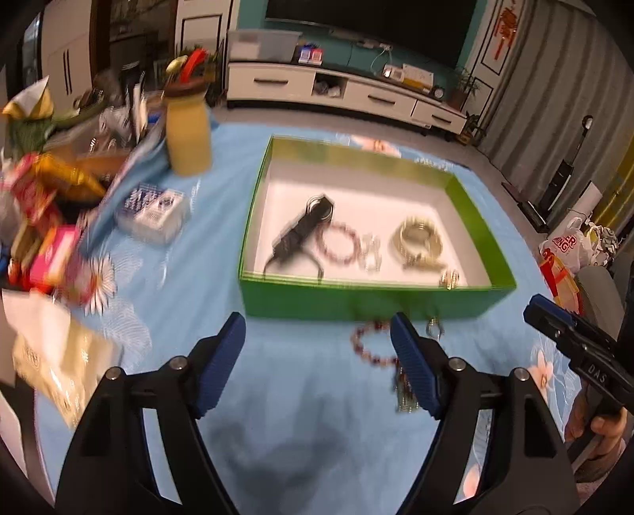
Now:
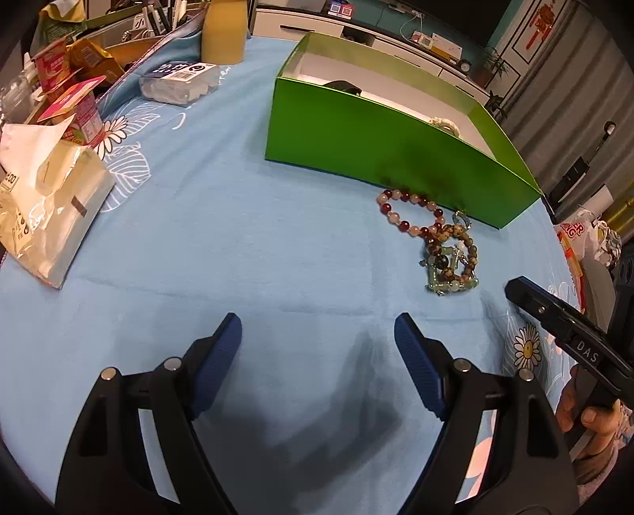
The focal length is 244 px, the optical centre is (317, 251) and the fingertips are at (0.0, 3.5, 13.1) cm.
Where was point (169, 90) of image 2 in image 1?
[145, 231]
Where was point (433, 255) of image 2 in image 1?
[402, 382]
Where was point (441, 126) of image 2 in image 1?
[415, 228]
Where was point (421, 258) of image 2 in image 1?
[391, 384]
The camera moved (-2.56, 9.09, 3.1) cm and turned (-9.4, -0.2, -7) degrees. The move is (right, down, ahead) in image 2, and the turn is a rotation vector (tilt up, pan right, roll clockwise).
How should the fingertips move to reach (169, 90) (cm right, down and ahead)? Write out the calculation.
In image 1: (145, 231)
Lens distortion: too large to triangulate
Depth by eye ≈ 18.1 cm
Right of the camera ≈ -15.7 cm
Down from the camera ≈ -17.2 cm
Offset = (right, down, depth) − fingertips = (-15.7, -17.2, 18.1) − (0.0, 3.5, 13.1) = (-15.7, -20.7, 5.0) cm
Is that point where the fingertips would close? no
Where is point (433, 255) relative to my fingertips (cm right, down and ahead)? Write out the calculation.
In image 1: (402, 382)
Lens distortion: too large to triangulate
Depth by eye ≈ 17.2 cm
Right of the camera ≈ 8.9 cm
Down from the camera ≈ 0.3 cm
Offset = (right, down, depth) − fingertips = (8.9, 0.3, 17.2) − (0.0, 3.5, 13.1) = (8.9, -3.2, 4.1) cm
Is that point where the fingertips would close? no
